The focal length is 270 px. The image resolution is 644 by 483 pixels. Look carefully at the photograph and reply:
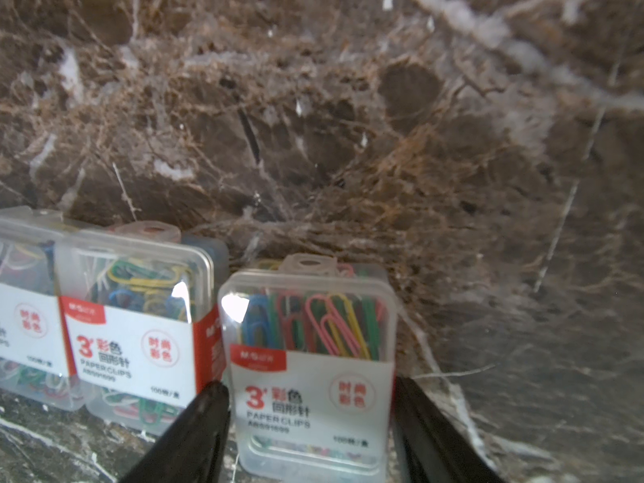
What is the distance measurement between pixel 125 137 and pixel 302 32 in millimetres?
70

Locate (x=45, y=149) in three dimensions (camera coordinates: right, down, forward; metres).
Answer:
(-0.108, -0.034, 0.100)

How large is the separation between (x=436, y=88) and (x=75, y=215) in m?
0.140

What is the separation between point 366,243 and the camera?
0.298ft

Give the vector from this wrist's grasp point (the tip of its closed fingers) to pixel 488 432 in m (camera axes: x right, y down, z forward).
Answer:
(0.066, 0.016, 0.008)

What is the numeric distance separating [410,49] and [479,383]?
0.103 meters

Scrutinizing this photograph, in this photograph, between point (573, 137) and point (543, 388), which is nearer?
point (573, 137)

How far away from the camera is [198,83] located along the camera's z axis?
8.5 centimetres

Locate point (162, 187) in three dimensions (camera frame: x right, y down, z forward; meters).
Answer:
(-0.059, -0.019, 0.097)

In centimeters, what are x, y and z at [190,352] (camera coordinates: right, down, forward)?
(-4.2, 3.3, 8.4)

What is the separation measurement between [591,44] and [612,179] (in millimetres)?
32

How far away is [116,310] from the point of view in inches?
3.31

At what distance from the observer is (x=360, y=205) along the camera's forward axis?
8.8 cm

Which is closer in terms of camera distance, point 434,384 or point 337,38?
point 337,38

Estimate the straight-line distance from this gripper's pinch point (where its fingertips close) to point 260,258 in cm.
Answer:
4.8

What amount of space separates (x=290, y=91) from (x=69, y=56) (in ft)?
0.262

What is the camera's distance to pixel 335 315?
0.249 feet

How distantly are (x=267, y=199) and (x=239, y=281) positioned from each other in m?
0.028

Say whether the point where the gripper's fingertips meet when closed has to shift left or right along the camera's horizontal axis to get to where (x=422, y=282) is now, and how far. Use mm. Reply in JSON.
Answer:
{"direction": "right", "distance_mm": 37}

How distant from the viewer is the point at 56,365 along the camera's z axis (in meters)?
0.096

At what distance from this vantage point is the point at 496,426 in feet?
0.336

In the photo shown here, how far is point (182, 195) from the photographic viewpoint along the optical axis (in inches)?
3.80

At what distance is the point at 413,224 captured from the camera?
0.087m

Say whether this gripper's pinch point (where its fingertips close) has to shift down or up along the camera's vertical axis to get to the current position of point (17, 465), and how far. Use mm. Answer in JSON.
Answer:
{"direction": "down", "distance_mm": 88}
